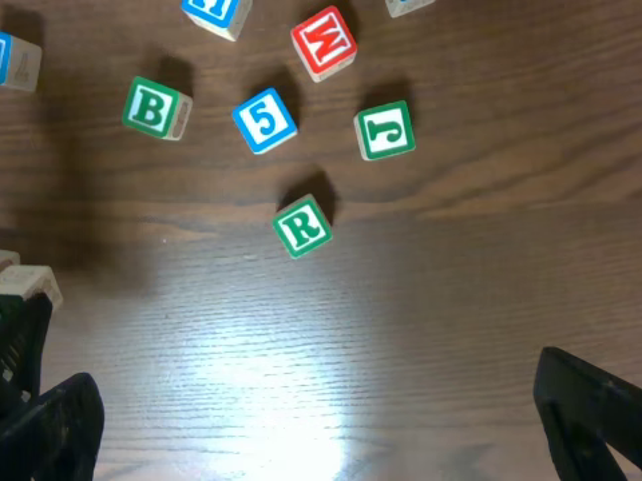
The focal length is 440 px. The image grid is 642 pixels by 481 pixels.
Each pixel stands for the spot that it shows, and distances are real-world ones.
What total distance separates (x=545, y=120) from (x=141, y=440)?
0.380m

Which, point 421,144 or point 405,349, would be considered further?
point 405,349

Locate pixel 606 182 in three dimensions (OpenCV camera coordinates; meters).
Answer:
(0.195, -0.040, 0.303)

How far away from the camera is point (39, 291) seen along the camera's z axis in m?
0.269

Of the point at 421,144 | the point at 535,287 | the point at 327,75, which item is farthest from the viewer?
the point at 535,287

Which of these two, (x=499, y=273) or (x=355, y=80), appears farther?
(x=499, y=273)

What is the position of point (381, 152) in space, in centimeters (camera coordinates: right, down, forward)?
(3.7, -5.4, 26.7)

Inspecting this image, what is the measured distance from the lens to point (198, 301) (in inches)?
12.42

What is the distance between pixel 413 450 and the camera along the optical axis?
0.341m

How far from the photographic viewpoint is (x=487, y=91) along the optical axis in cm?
29.0

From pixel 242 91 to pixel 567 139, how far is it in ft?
0.725

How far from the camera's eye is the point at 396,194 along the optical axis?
303mm

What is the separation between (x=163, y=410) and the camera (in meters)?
0.333

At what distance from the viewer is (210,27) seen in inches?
10.37

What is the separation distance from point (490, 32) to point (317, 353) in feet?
0.819

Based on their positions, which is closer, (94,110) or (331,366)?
(94,110)

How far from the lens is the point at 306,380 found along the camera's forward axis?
329mm

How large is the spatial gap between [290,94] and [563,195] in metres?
0.200

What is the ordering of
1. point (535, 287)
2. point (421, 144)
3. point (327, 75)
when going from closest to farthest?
1. point (327, 75)
2. point (421, 144)
3. point (535, 287)

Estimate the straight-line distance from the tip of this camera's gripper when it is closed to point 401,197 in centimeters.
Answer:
22.6

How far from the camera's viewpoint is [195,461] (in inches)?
13.44

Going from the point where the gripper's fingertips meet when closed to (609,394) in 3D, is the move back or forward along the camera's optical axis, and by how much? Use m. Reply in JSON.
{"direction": "back", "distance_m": 0.021}

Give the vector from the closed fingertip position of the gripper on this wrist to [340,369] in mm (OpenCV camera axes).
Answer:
(18, 63, 232)

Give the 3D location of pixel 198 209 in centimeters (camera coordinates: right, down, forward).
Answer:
(-8.6, -2.2, 30.3)

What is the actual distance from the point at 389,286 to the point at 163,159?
0.183 meters

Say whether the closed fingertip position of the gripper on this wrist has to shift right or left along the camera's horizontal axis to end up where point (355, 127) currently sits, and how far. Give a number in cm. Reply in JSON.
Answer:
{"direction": "right", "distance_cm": 2.7}

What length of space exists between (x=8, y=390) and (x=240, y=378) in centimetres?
15.4
